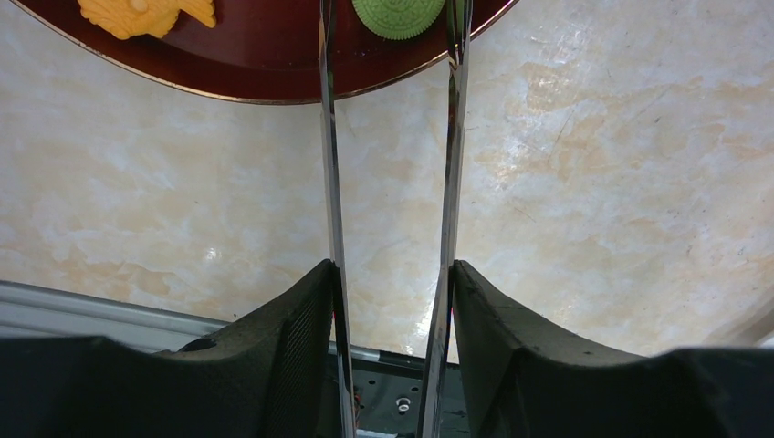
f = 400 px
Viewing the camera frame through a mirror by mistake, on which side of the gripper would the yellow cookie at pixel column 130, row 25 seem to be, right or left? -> Right
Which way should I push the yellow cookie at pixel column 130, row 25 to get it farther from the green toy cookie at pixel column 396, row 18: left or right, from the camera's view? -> Left
